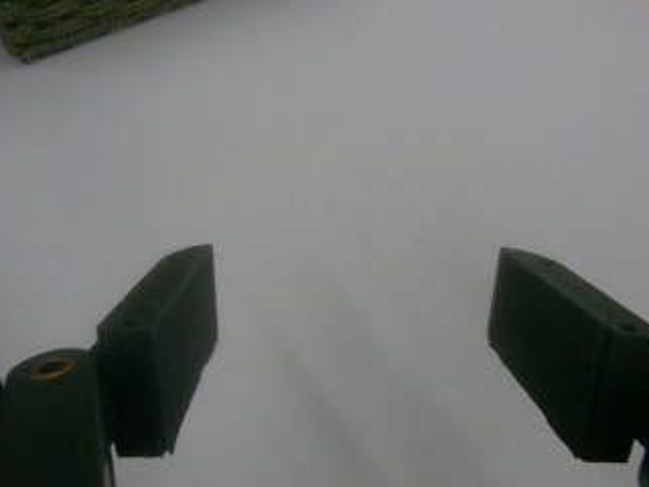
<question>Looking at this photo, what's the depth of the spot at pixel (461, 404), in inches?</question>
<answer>about 7.2 inches</answer>
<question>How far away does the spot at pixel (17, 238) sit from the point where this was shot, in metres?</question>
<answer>about 0.217 metres</answer>
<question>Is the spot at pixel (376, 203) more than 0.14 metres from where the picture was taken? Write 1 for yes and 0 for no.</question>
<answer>1</answer>
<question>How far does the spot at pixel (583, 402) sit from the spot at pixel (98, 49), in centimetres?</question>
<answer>about 34.0 centimetres</answer>
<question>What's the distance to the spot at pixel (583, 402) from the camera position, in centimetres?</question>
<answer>about 7.3 centimetres</answer>
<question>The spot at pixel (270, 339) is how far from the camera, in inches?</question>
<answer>about 7.6 inches</answer>
